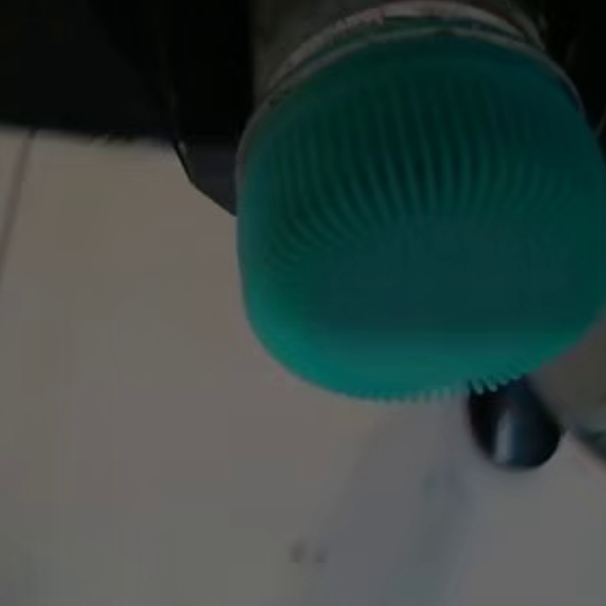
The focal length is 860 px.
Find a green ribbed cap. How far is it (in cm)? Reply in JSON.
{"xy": [431, 236], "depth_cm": 6.2}
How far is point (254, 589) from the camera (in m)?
0.579
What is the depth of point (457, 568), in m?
0.578
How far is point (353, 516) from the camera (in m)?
0.586
